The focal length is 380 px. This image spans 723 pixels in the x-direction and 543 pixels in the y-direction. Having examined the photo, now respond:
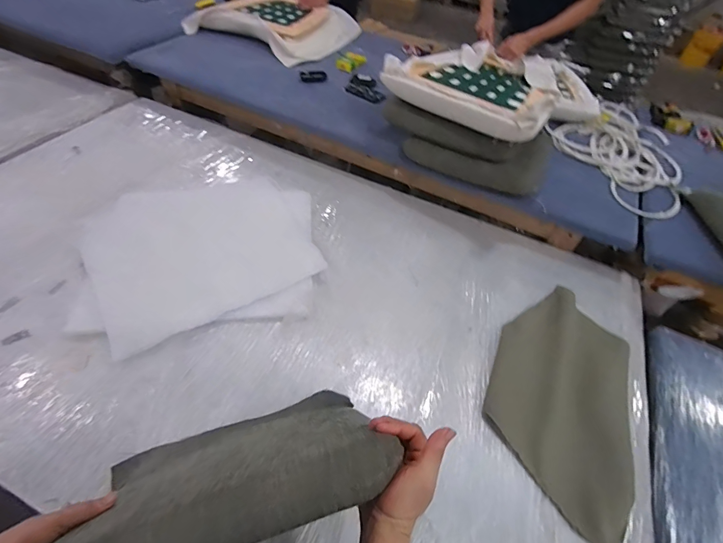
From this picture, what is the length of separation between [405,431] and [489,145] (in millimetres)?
900

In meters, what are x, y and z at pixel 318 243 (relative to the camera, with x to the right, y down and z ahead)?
(-0.130, -0.087, 1.152)

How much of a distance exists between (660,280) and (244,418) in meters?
1.220

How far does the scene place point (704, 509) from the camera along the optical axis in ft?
2.449

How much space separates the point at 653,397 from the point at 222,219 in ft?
4.067

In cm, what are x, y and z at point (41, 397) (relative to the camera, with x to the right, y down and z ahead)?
(-67.1, 26.3, 78.9)

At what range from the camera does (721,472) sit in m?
0.800

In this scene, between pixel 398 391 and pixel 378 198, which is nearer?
pixel 398 391

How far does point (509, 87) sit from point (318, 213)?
749 mm

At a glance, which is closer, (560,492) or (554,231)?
(560,492)

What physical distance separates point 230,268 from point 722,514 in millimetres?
1208

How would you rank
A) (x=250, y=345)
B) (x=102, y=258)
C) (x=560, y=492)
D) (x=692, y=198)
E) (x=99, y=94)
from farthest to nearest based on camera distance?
1. (x=99, y=94)
2. (x=692, y=198)
3. (x=102, y=258)
4. (x=250, y=345)
5. (x=560, y=492)

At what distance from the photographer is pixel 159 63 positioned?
62.54 inches

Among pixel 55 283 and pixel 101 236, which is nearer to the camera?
pixel 55 283

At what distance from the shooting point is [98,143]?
54.32 inches

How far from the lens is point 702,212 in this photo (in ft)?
3.783

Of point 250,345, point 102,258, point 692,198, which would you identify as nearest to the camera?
point 250,345

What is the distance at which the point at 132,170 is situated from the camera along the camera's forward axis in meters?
1.293

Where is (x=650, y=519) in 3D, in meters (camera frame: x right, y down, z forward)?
(0.567, 0.486, 0.738)

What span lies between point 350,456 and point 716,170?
160.8 cm

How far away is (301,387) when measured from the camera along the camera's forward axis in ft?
2.792

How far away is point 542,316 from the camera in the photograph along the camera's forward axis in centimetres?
101.7

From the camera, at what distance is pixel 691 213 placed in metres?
1.165
